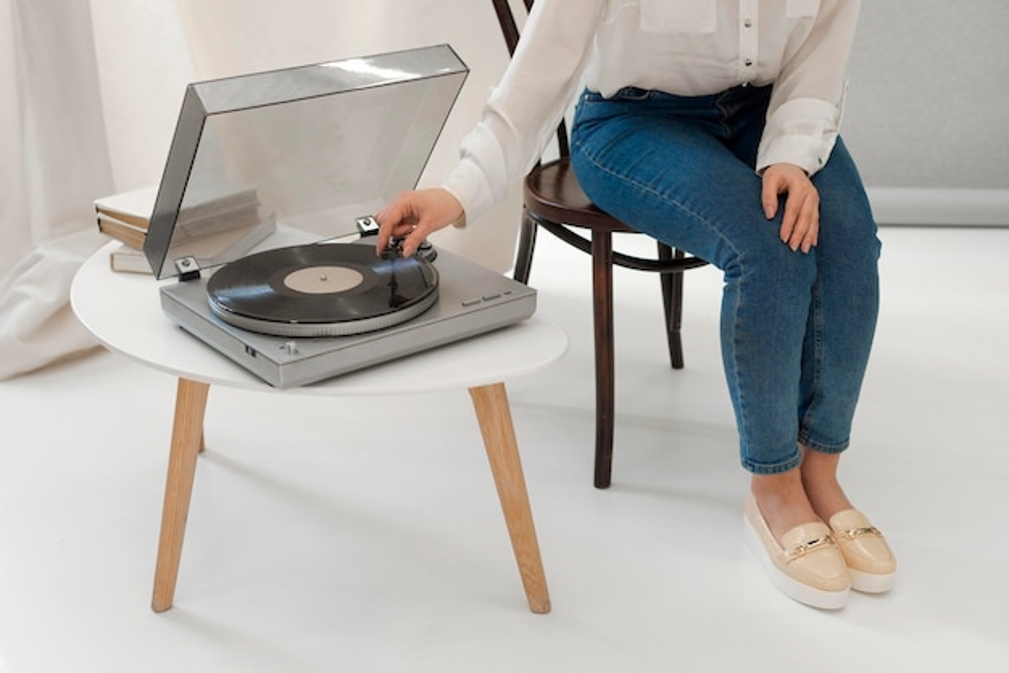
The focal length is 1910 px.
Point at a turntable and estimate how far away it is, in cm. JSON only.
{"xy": [313, 219], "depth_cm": 269.1}
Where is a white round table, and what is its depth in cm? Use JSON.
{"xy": [415, 374], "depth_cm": 236.6}
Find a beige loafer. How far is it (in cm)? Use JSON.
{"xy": [800, 561], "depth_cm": 260.6}
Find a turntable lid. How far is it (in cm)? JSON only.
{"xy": [295, 155], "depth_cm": 254.2}
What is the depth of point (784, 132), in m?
2.693
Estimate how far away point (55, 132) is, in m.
3.400
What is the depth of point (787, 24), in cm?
271.8
